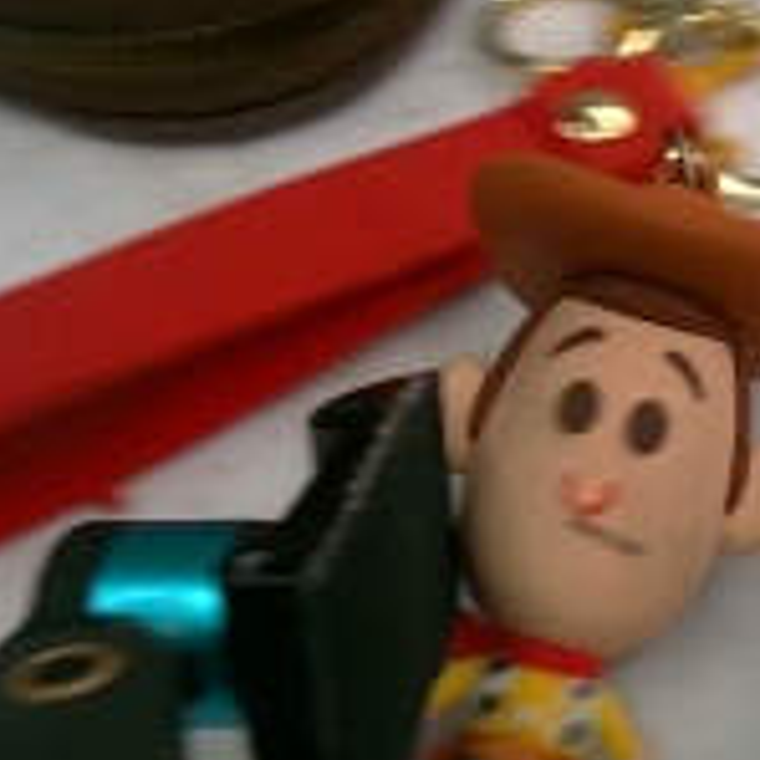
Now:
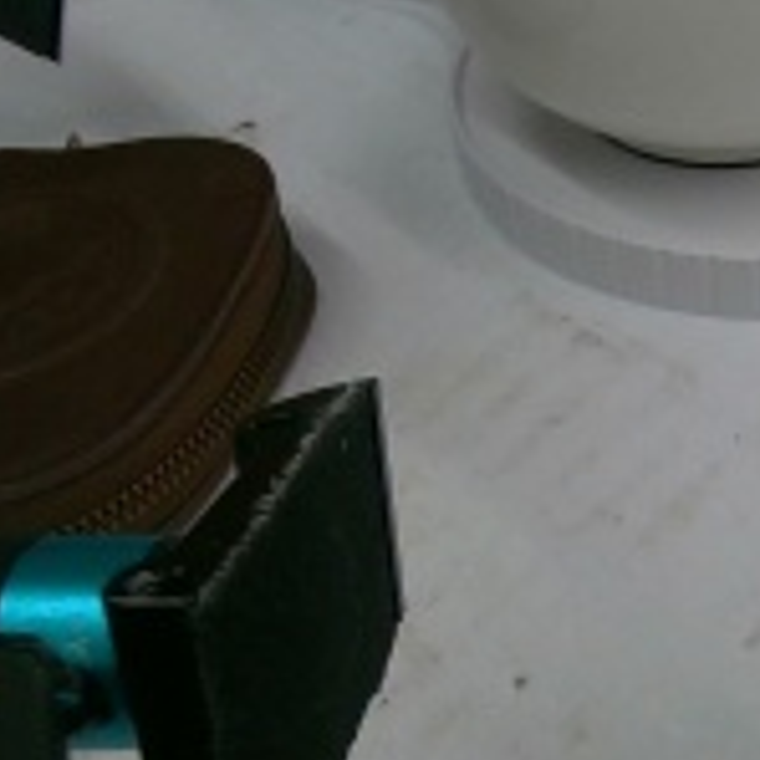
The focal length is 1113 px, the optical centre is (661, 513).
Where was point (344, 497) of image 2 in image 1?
on the gripper
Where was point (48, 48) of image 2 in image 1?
out of view
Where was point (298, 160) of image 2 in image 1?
out of view
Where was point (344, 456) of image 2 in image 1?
on the gripper
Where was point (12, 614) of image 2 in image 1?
on the gripper
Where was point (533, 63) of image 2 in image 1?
out of view
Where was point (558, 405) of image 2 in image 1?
out of view
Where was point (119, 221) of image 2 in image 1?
out of view
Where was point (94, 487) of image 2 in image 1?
out of view
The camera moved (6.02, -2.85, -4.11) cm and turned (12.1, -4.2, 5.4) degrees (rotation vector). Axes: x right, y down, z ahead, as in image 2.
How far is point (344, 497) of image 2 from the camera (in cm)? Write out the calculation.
Match in image 1: it moves with the camera, so can't triangulate
Depth: about 10.0 cm
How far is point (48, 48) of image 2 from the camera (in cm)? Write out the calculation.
Match in image 1: out of view, so can't triangulate
Depth: about 25.7 cm
